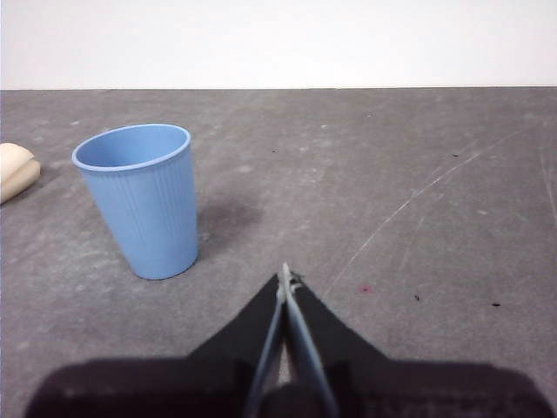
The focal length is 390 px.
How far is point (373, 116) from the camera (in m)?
0.61
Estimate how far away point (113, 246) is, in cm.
36.4
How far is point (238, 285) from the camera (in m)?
0.31
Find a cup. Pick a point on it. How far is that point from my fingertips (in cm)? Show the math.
Where the fingertips would meet: at (285, 283), depth ~ 13.4 cm
Cup: at (136, 170), depth ~ 24.4 cm
Ahead = object depth - fingertip depth = 24.4 - 13.4 = 11.0 cm
Right of the fingertips ~ -9.3 cm
Down from the fingertips ~ -4.9 cm
Straight-line distance = sqrt(ahead**2 + right**2 + down**2) = sqrt(11.0**2 + (-9.3)**2 + (-4.9)**2) = 15.2 cm
